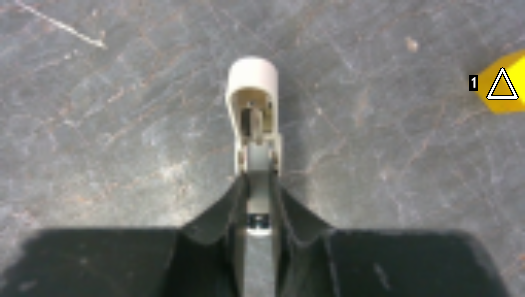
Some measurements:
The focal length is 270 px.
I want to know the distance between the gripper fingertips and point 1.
The fingertips are 0.144 metres from point 1.
